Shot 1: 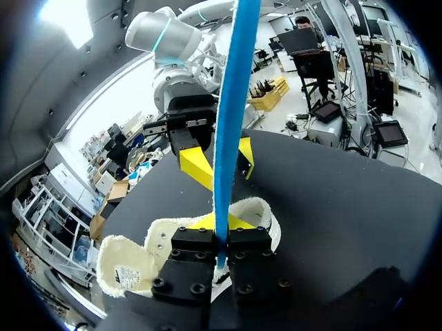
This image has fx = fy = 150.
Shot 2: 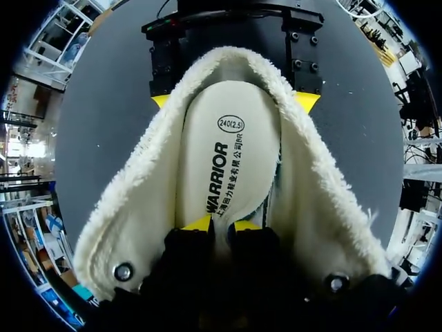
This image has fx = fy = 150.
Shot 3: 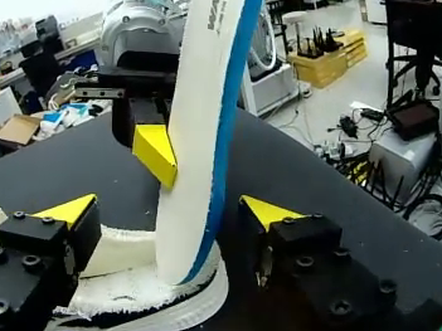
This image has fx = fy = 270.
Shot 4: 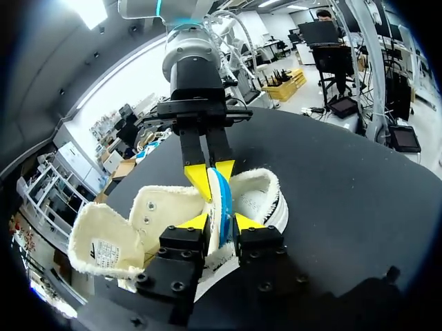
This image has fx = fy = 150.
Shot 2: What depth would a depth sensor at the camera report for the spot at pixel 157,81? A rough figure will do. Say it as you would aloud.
nine centimetres
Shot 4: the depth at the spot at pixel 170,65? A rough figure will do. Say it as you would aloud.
seventeen centimetres
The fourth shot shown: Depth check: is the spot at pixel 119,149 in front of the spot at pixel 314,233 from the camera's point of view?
no
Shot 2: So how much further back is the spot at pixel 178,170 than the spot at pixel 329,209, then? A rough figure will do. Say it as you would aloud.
five centimetres
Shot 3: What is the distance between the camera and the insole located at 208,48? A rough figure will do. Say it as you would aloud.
ten centimetres
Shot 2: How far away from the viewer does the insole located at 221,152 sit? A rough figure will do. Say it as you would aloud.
nine centimetres
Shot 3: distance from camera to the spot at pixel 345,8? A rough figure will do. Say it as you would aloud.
four hundred thirty-eight centimetres
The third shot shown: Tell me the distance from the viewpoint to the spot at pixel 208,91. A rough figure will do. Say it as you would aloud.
ten centimetres
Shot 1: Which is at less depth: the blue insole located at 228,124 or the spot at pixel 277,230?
the blue insole located at 228,124
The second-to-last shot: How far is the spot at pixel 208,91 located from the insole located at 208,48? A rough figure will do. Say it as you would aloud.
two centimetres
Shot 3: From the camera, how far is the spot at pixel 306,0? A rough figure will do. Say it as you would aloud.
four hundred ninety-nine centimetres
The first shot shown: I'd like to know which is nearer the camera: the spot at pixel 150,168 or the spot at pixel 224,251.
the spot at pixel 224,251
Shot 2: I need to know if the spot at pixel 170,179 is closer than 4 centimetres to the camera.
no
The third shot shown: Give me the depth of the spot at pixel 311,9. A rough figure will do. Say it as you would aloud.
four hundred eighty-three centimetres
